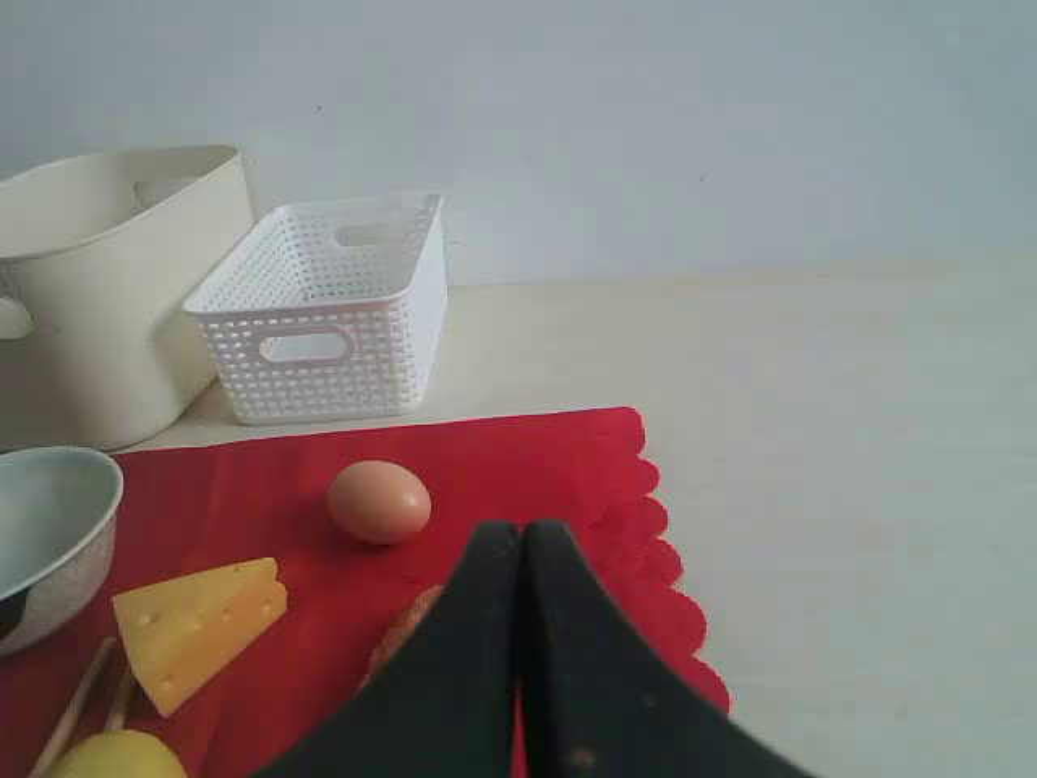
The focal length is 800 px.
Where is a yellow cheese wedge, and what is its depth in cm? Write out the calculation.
Position in the image: (185, 624)
Opposite edges: (128, 659), (286, 609)
Size in pixels = sqrt((286 - 128)**2 + (659 - 609)**2) = 166 px
Actual size ~ 7.1 cm
Distance = focal length * actual size / size in pixels = 800 * 7.1 / 166 = 34.2 cm
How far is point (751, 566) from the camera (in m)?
0.383
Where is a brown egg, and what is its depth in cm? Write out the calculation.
Position in the image: (379, 501)
Opposite edges: (328, 502), (430, 502)
Size in pixels = 430 - 328 = 102 px
Actual size ~ 5.3 cm
Distance = focal length * actual size / size in pixels = 800 * 5.3 / 102 = 41.6 cm
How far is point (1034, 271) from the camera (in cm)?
62.8
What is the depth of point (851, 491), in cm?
42.3
